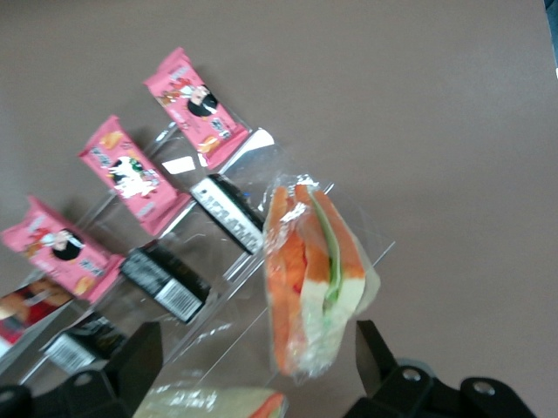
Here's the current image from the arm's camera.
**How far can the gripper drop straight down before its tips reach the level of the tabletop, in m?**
0.269 meters

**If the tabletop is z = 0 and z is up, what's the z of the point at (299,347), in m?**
0.208 meters

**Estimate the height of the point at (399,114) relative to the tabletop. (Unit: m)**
0.000 meters

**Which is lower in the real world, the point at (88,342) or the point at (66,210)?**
The point at (66,210)

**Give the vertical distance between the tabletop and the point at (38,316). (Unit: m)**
0.085 meters

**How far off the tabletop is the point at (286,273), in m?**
0.238 meters

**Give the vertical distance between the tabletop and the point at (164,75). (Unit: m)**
0.067 meters

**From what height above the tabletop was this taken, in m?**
0.422 meters

